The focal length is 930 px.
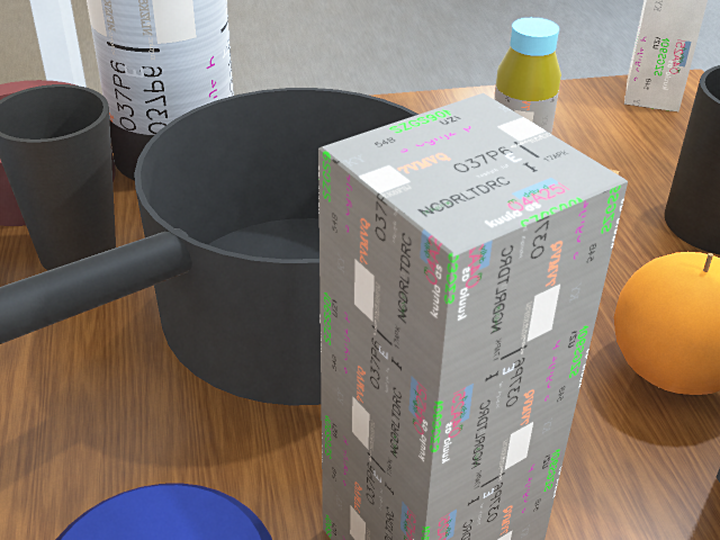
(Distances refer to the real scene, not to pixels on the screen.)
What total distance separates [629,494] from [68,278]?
27.5 cm

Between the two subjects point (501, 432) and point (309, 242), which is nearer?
point (501, 432)

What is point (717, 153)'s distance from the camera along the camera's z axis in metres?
0.555

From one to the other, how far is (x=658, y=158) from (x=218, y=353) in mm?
378

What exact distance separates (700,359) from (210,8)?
356 millimetres

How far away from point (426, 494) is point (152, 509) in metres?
0.092

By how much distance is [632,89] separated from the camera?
733 millimetres

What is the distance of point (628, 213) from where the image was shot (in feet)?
2.046

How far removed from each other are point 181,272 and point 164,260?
1.5 cm

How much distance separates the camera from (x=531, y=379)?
317mm

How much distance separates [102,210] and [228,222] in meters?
0.080

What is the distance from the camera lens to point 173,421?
0.471m

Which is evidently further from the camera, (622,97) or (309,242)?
(622,97)

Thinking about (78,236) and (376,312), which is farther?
(78,236)

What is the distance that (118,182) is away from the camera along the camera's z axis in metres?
0.642

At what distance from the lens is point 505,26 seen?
2.388 metres

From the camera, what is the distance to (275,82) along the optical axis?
2122 mm

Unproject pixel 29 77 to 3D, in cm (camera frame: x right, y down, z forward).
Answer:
(-75.2, -43.9, 212.2)

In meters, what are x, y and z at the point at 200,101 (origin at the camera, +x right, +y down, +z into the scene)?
(-0.104, -0.110, 0.610)

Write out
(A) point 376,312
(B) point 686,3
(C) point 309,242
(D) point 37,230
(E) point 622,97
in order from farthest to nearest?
1. (E) point 622,97
2. (B) point 686,3
3. (C) point 309,242
4. (D) point 37,230
5. (A) point 376,312

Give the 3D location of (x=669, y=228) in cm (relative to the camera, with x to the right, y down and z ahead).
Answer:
(20.3, -2.7, 61.0)

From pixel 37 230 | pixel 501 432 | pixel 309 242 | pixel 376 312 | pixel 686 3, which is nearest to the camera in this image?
pixel 376 312

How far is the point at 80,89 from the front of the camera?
54.0 cm
